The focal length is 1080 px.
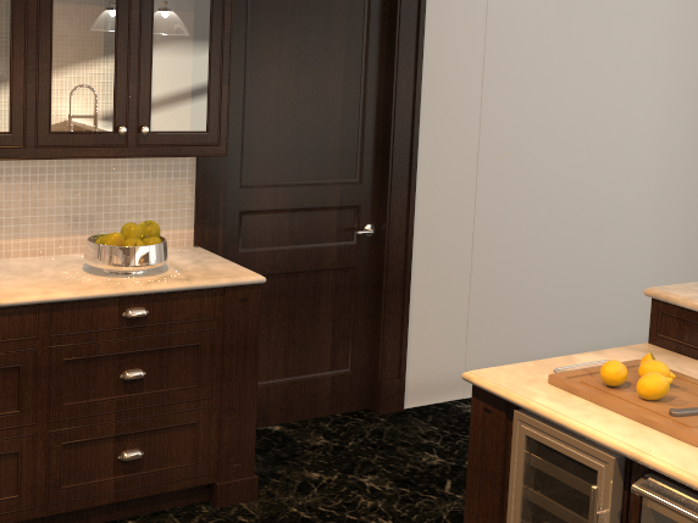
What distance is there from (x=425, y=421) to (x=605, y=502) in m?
2.69

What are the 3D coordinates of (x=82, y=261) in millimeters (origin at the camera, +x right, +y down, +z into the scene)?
(-1057, -4, 4322)

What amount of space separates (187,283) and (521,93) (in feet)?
7.56

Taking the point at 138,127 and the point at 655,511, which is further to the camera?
the point at 138,127

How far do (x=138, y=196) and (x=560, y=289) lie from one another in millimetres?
2514

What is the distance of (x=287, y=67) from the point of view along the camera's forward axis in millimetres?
4889

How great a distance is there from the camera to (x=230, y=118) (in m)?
4.78

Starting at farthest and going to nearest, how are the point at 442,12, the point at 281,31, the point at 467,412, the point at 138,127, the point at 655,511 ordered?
the point at 467,412 → the point at 442,12 → the point at 281,31 → the point at 138,127 → the point at 655,511

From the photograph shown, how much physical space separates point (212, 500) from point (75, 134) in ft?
4.99

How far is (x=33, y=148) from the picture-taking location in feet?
13.0

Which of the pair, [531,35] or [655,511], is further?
[531,35]

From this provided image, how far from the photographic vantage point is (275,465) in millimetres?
4755

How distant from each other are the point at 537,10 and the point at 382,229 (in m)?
1.42

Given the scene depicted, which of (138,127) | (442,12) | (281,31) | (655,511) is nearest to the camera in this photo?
(655,511)

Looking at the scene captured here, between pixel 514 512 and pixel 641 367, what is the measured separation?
526 mm

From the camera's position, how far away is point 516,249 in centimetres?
571

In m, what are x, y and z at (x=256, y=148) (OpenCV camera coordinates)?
(-0.42, -0.52, 4.89)

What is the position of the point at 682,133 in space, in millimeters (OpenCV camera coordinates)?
(1955, -749, 6219)

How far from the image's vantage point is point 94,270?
418 cm

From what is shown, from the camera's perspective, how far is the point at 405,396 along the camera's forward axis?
18.1 ft

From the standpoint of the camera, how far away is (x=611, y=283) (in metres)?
6.14

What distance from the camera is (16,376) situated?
3815mm

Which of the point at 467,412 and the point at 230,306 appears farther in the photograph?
the point at 467,412
